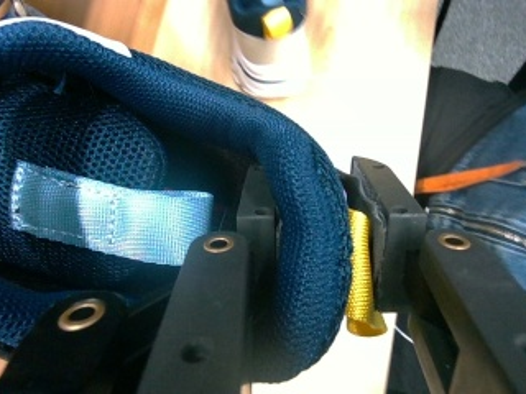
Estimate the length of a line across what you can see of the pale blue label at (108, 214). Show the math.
Actual size ≈ 2.0 cm
Endpoints: (102, 251), (113, 185)
Apparent size = √((113 − 102)² + (251 − 185)²) = 67 px
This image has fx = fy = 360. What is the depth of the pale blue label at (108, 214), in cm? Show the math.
Distance from the camera = focal length × actual size ÷ apparent size = 360 × 2.0 ÷ 67 = 10.7 cm
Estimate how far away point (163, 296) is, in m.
0.072
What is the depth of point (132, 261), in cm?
10.9
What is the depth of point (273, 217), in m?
0.083
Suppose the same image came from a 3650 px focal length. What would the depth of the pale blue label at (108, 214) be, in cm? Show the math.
Distance from the camera = focal length × actual size ÷ apparent size = 3650 × 2.0 ÷ 67 = 109.0 cm
